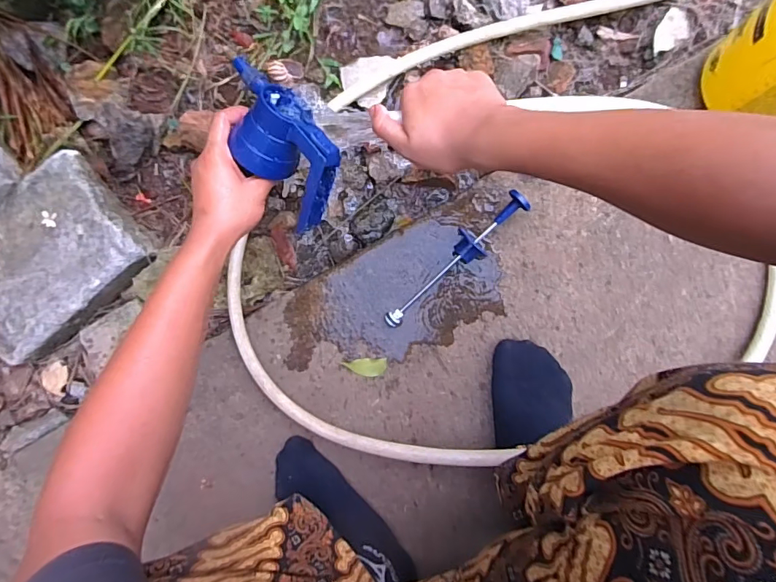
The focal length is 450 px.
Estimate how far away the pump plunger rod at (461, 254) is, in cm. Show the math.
Endpoints: (520, 193), (390, 326)
Real size ≈ 24.4 cm
Size in the image = √((520 - 390)² + (326 - 193)²) = 186 px
Distance = focal length × real size / size in the image = 450 × 24.4 / 186 = 59.0 cm
